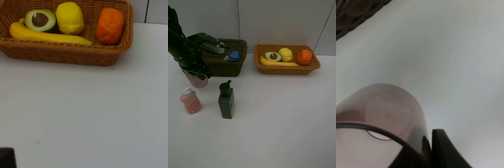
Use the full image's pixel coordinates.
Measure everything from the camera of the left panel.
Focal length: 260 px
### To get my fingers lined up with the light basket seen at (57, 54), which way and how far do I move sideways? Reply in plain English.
For the light basket seen at (57, 54): 0.115 metres to the left.

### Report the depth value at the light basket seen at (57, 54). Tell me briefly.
0.523 metres, roughly.

